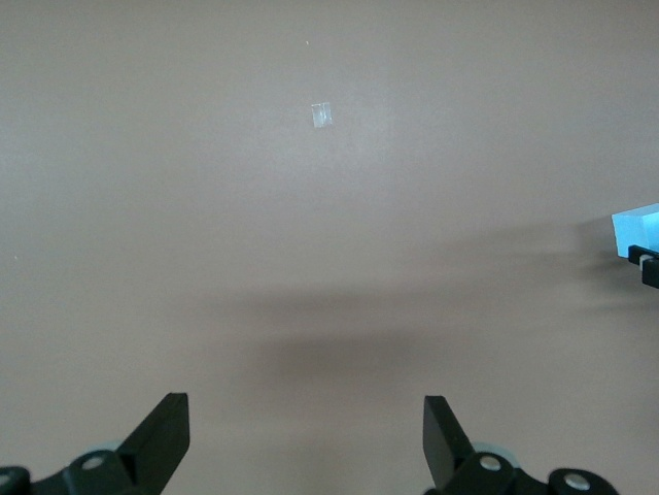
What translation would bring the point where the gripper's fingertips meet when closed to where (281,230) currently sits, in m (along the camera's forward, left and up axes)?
(0.386, 0.060, 0.092)

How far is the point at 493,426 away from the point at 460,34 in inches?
21.46

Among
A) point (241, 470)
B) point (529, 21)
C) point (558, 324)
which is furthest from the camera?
point (241, 470)

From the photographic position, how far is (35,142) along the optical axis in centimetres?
54.1

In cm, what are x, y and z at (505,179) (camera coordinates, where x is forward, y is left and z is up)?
(53.5, -23.2, 9.7)

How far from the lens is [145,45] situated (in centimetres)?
52.1

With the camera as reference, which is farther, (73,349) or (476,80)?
(73,349)

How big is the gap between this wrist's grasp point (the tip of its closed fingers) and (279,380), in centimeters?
43.6

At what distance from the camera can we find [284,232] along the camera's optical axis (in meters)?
0.550

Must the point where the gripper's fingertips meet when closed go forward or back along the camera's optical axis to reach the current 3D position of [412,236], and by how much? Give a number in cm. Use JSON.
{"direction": "forward", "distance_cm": 38.3}

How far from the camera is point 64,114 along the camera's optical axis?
535 millimetres

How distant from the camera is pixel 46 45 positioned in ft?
1.718

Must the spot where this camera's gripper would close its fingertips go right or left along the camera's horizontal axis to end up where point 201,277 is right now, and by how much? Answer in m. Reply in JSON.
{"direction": "left", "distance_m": 0.174}

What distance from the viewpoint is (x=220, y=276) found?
0.560m

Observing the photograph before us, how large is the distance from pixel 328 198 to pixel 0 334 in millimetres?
517

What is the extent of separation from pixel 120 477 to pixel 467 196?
1.691 ft

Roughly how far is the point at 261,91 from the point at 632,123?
49.3 centimetres

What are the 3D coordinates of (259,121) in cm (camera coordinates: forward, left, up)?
(53.1, 9.7, 17.4)

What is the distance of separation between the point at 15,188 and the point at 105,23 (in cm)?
25.6

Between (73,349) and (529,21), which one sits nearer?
(529,21)

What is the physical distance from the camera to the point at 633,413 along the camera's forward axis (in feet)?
1.883

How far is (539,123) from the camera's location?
20.65 inches

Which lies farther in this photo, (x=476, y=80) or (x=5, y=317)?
(x=5, y=317)

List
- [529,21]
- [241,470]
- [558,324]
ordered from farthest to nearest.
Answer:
[241,470] > [558,324] > [529,21]

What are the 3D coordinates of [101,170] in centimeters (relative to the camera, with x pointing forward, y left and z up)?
(54.4, 31.7, 11.1)

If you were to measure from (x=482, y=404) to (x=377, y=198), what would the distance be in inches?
13.20

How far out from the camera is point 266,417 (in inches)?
23.05
